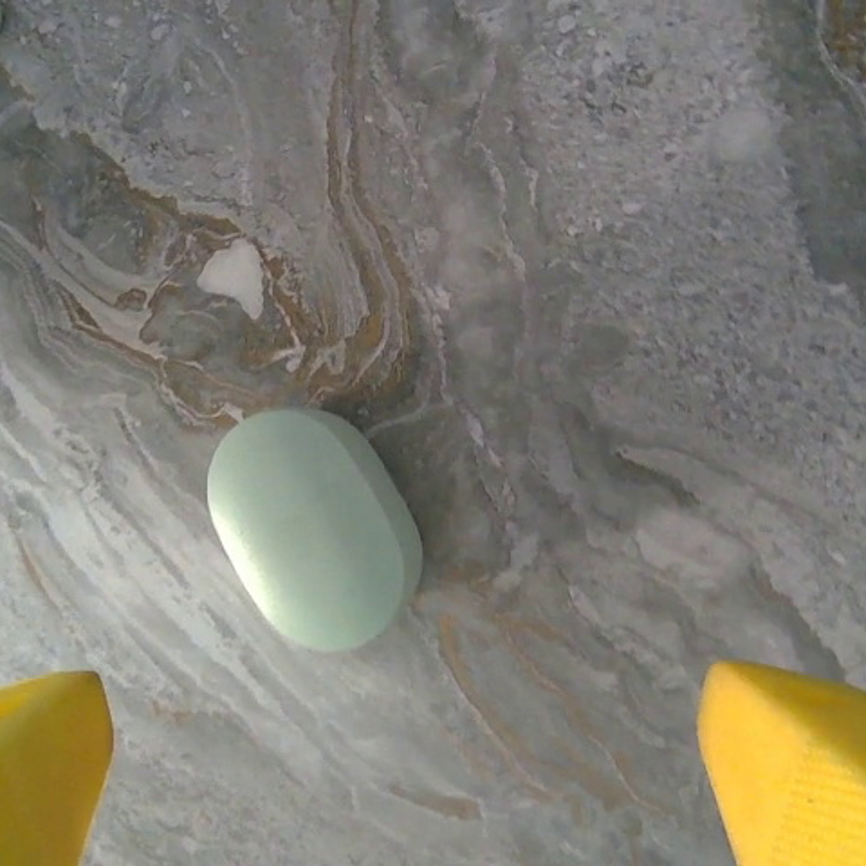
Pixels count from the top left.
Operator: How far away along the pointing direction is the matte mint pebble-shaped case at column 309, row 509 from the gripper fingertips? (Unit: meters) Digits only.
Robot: 0.068
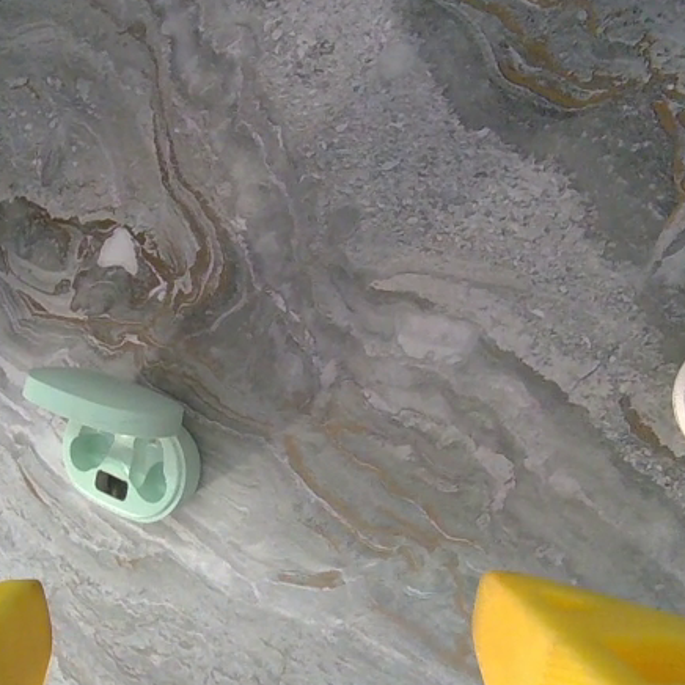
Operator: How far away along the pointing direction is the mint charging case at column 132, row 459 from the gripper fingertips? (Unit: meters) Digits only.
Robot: 0.123
